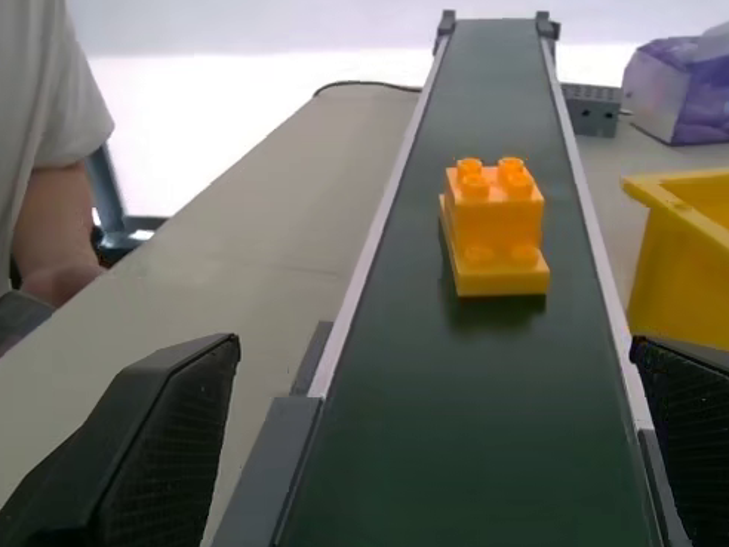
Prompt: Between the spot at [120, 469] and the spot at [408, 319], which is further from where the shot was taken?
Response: The spot at [408, 319]

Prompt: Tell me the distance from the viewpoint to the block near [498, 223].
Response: 20.3 cm

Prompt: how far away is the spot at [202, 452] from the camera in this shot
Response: 8.5 cm

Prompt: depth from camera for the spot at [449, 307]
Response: 19.5 cm

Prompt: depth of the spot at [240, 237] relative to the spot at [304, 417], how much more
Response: 25.5 cm

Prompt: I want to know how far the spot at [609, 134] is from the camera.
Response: 52.6 cm

